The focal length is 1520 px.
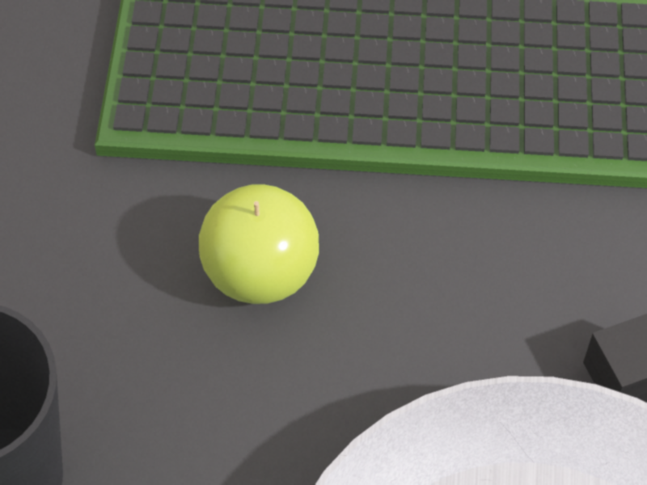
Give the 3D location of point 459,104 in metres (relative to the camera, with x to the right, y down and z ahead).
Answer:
(0.076, -0.077, 0.852)

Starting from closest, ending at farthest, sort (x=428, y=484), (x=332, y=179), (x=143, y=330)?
(x=428, y=484) < (x=143, y=330) < (x=332, y=179)

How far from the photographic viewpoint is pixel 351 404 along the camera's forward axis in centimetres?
77.2

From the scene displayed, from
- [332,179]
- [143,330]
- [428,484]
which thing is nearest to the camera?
[428,484]

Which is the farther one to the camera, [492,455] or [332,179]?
[332,179]

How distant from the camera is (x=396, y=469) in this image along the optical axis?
731mm

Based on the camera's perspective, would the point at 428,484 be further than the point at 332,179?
No

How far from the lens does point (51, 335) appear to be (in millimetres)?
792

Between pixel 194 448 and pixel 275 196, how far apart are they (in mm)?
134

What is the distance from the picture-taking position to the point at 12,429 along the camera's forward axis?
0.76 m

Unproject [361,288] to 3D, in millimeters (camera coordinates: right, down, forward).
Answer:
(20, 25, 808)

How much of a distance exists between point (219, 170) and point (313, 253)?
100 mm

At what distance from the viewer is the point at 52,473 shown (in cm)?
71.1

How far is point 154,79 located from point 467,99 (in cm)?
17.8

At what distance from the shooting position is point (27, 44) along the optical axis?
0.90 meters

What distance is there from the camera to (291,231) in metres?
0.77

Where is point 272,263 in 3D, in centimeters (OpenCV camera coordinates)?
(-2.6, 1.0, 76.1)

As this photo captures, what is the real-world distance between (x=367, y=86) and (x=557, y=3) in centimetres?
12.8

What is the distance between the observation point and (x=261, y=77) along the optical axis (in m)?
0.86

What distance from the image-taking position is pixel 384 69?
865 mm

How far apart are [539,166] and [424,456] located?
18.8 cm

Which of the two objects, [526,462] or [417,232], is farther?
[417,232]

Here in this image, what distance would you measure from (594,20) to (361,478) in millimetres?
324
